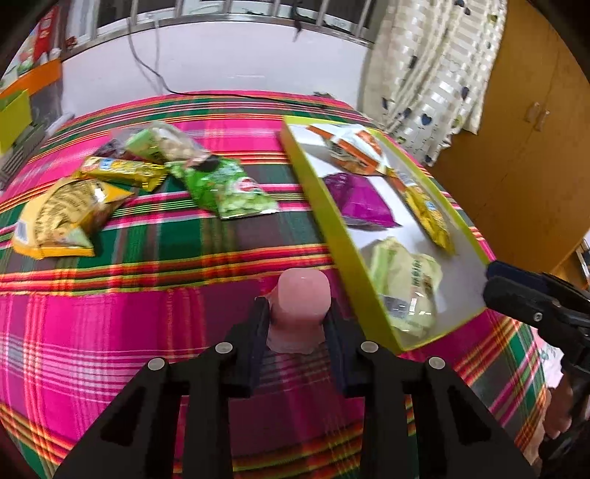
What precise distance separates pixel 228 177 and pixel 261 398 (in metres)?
0.147

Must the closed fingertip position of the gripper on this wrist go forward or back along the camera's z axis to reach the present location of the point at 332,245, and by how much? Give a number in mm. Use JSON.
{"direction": "forward", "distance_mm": 30}

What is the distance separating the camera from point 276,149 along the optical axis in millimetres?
256

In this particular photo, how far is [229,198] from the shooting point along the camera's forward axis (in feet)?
0.521

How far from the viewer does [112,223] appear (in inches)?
5.71

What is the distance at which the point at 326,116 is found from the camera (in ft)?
1.273

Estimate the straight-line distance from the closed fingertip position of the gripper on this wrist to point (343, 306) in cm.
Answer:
3.7

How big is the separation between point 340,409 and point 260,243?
12.3 cm

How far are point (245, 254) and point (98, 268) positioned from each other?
0.116m

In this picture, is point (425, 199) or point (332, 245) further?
point (425, 199)

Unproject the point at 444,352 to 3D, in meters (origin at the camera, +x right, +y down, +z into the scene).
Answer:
(0.117, 0.081, 0.133)

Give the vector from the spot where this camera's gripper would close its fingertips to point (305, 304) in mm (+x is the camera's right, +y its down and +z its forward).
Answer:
(6, -9, -29)

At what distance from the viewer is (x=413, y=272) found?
14.2 centimetres

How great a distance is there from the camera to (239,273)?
14.5 cm

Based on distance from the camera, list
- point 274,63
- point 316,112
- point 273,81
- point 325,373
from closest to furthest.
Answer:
point 325,373, point 316,112, point 274,63, point 273,81

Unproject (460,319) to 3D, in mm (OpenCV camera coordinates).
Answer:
(145, 62, 150)

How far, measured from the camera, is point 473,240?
0.578 feet

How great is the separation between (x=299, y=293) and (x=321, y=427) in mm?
79

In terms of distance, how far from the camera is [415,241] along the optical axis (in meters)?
0.195

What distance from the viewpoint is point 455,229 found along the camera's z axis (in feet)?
0.642

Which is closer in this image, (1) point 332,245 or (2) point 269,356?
(2) point 269,356

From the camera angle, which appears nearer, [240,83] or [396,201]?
[396,201]

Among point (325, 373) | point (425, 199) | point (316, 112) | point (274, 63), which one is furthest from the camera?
point (274, 63)

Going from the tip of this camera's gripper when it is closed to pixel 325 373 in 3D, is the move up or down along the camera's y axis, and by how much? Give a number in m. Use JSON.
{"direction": "down", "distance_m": 0.038}

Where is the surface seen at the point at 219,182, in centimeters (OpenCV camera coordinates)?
(-5.4, -4.8, 15.5)

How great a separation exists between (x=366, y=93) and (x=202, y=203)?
2.420ft

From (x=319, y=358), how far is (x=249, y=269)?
7.2 cm
